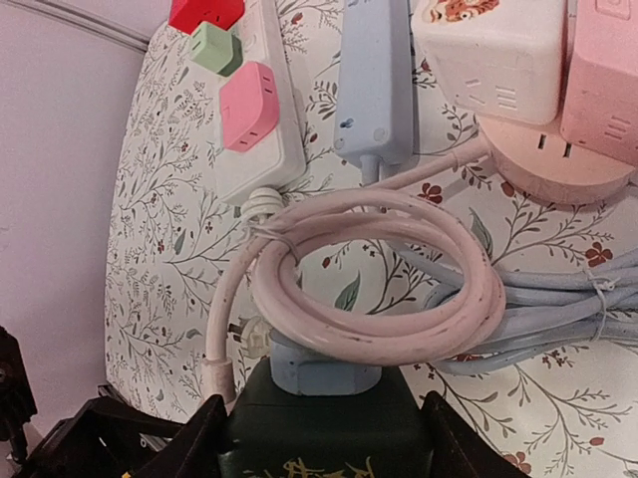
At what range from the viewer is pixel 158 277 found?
15.38 inches

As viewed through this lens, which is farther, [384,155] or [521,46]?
[384,155]

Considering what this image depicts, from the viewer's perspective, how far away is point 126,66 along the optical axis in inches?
23.27

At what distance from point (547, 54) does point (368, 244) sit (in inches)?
6.20

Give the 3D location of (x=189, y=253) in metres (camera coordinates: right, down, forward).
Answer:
(-0.140, 0.017, 0.346)

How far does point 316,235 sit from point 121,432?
0.589 feet

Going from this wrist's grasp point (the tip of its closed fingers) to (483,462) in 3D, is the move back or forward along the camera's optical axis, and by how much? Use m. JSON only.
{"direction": "back", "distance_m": 0.038}

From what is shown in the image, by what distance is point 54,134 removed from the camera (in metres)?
0.484

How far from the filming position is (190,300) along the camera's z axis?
0.338m

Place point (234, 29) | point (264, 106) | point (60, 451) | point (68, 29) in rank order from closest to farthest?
1. point (60, 451)
2. point (264, 106)
3. point (234, 29)
4. point (68, 29)

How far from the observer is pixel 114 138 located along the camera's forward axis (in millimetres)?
588

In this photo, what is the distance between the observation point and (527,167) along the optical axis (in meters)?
0.127

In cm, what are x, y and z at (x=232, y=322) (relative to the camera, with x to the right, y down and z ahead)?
(-7.8, 7.5, 29.0)

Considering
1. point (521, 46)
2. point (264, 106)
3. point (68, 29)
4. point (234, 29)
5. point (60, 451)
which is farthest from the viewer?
point (68, 29)

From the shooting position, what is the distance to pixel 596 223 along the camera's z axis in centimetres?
13.5

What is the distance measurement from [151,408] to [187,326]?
174mm

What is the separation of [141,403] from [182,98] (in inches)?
17.25

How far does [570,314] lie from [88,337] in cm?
71.8

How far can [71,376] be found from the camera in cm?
49.5

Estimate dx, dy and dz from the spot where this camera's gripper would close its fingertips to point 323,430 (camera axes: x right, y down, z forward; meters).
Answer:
(-0.001, -0.006, -0.019)

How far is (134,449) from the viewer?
0.167 metres

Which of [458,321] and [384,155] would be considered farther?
[384,155]

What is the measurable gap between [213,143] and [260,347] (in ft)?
0.728

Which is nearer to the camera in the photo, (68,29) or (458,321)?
(458,321)

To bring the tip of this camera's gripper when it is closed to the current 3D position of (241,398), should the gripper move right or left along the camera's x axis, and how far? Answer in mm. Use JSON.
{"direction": "left", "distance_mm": 24}

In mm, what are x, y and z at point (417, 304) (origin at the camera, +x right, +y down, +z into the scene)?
(57, 39, 193)

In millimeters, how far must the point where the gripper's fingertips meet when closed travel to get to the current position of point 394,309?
117
